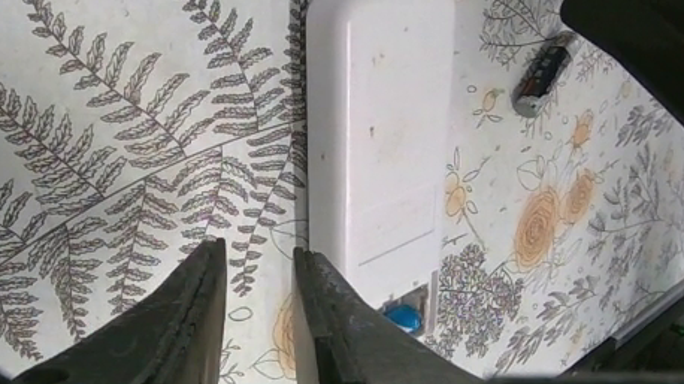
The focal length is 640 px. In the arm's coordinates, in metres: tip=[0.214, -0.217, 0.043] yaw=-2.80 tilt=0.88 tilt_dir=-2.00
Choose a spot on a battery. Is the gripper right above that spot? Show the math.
Battery: at (548, 63)
Where the gripper would land: (179, 228)
Gap right in the image ≈ 0.178 m
Gap up in the image ≈ 0.034 m
Image right, in the arm's axes = (cos(yaw), sin(yaw)) = (cos(-2.80), sin(-2.80)) = (-0.942, -0.335)
Image up, in the arm's axes = (-sin(yaw), cos(yaw)) = (0.335, -0.942)
Move = gap right × image right + gap up × image up = 0.178 × (-0.942, -0.335) + 0.034 × (0.335, -0.942) = (-0.156, -0.092) m
Target = tip + move = (0.214, -0.217) + (-0.156, -0.092) = (0.058, -0.309) m
Length of the move = √((-0.156)² + (-0.092)²) = 0.181 m
Lined up (within 0.02 m)? 0.181 ≥ 0.02, so no
